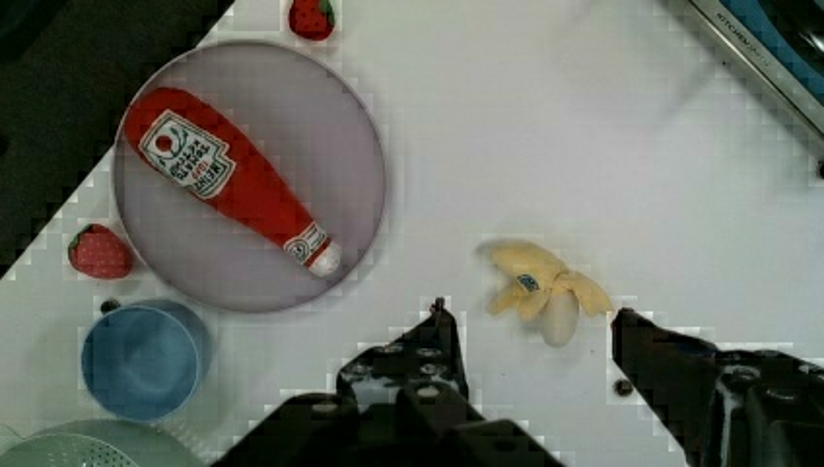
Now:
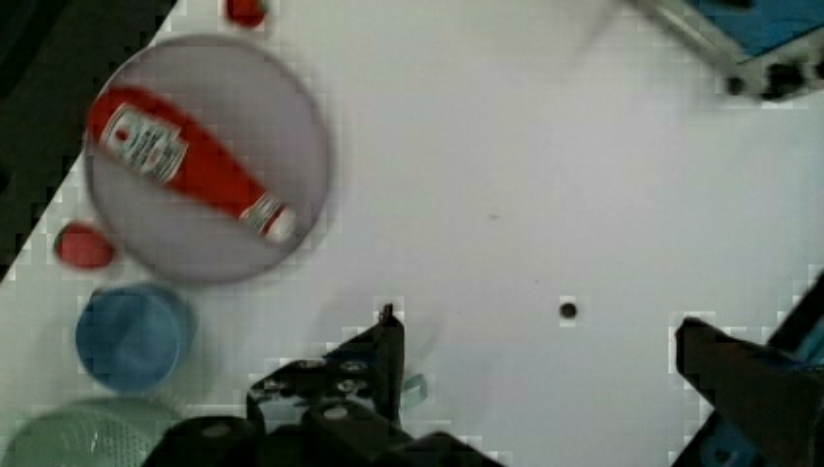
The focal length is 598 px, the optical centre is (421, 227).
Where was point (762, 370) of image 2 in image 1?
on the gripper
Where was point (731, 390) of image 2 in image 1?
on the gripper
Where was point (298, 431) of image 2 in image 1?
on the gripper
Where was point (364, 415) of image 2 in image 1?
on the gripper
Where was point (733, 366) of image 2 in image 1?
on the gripper
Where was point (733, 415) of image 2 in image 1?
on the gripper
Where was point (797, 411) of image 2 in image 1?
on the gripper
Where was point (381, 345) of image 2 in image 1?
on the gripper
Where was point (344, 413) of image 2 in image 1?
on the gripper
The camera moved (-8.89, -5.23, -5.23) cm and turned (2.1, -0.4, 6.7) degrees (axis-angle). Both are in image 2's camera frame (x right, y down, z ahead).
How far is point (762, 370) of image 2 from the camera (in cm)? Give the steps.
In image 1: it moves with the camera, so can't triangulate
Depth ≈ 13.1 cm
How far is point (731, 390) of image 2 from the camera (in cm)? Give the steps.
In image 1: it moves with the camera, so can't triangulate
Depth ≈ 14.3 cm
